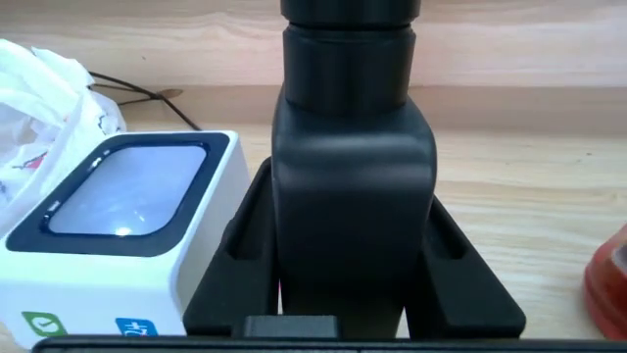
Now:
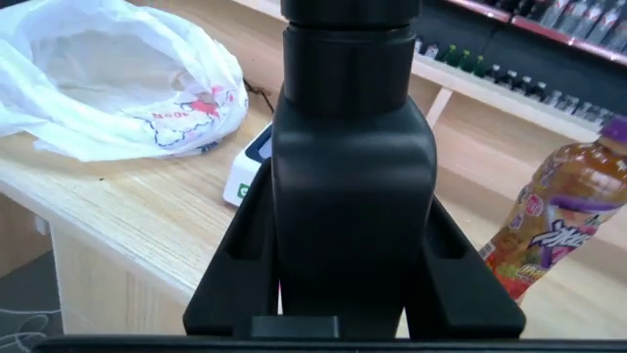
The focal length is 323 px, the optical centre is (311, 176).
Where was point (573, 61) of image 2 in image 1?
out of view
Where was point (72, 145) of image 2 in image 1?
out of view
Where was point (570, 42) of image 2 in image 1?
out of view
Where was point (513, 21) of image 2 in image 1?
out of view
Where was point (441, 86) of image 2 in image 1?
out of view
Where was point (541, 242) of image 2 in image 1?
out of view
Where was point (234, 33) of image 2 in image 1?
[103, 34]
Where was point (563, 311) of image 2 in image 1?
out of view
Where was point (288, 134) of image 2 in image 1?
on the gripper
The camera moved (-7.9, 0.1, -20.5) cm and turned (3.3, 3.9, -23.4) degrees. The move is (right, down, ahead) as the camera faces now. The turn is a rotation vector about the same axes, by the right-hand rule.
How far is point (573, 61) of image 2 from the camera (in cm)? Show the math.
Match in image 1: out of view, so can't triangulate
Depth ~ 168.4 cm
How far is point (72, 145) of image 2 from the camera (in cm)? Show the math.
Match in image 1: out of view, so can't triangulate
Depth ~ 32.6 cm
